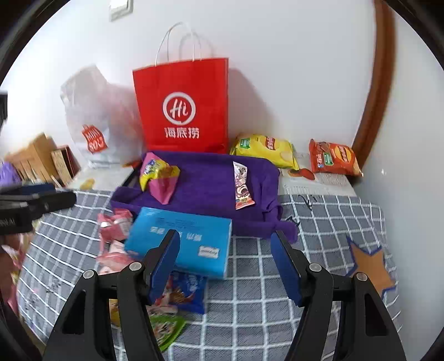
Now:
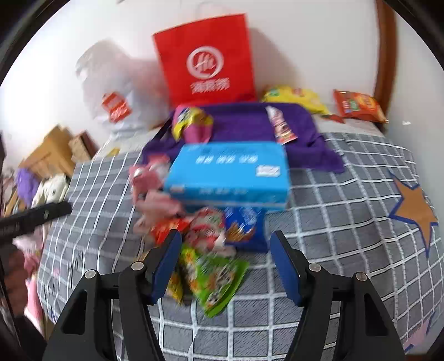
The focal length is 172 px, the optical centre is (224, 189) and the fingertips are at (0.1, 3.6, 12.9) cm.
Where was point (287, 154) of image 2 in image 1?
[232, 231]
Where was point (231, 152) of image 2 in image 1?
[181, 227]
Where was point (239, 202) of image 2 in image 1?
[184, 270]
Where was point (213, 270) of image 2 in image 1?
[156, 324]
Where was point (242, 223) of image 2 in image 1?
[185, 288]
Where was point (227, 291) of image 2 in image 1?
[168, 338]
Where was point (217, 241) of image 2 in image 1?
[163, 299]
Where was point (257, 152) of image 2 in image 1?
[204, 229]
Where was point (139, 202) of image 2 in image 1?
[104, 251]
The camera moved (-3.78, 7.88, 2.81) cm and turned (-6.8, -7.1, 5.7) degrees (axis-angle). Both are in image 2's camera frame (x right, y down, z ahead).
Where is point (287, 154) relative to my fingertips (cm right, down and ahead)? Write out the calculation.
Same point in image 1: (232, 231)
Lens distortion: small
With the camera's turn undone = (232, 231) rotated by (6.8, 7.1, -5.7) degrees = (256, 208)
Shift in y = 208 - 154 = 54 px
Pixels from centre = 208 - 189 = 19 px
Depth = (focal length · move down - pixels from centre · move ahead) / shift = (172 · 7.88 - 19 · 2.81) / 54 = (1355.36 - 53.39) / 54 = 1301.97 / 54 = 24.1 cm
Right of the camera ≈ 9.4 cm
Down from the camera ≈ -5.2 cm
Offset = (right, down, depth) - fingertips = (9.4, -5.2, 24.1) - (0.1, 3.6, 12.9) = (9.3, -8.8, 11.2) cm
Would closing now pinch that exact spot? no
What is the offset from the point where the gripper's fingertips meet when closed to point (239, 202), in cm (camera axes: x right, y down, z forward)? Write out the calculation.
Same point in image 1: (184, 270)
Lens distortion: too large to triangulate
Depth ≈ 21.4 cm
Right of the camera = (x - centre x) · depth / focal length = (239 - 224) · 21.4 / 172 = 1.9 cm
Down from the camera = (y - centre y) · depth / focal length = (202 - 189) · 21.4 / 172 = 1.6 cm
Offset = (right, down, depth) - fingertips = (1.9, 1.6, 21.4) - (0.1, 3.6, 12.9) = (1.8, -2.0, 8.5) cm
Would closing now pinch that exact spot? no
